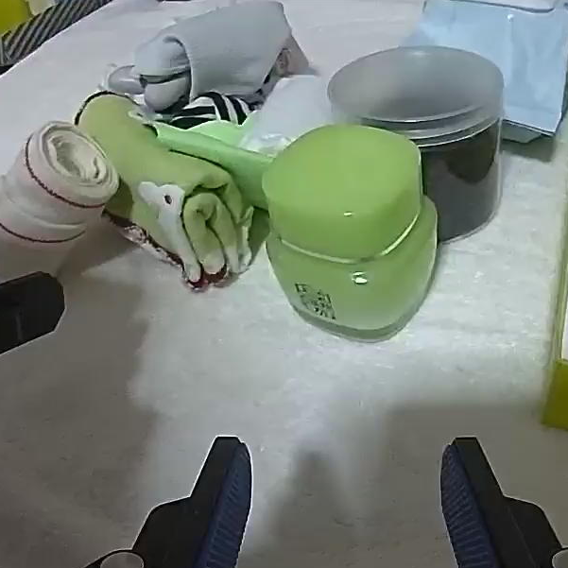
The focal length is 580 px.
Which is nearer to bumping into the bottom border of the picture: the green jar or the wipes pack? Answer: the green jar
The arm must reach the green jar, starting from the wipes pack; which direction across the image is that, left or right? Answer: left
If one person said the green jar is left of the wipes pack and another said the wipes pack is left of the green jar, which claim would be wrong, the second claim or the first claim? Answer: the second claim
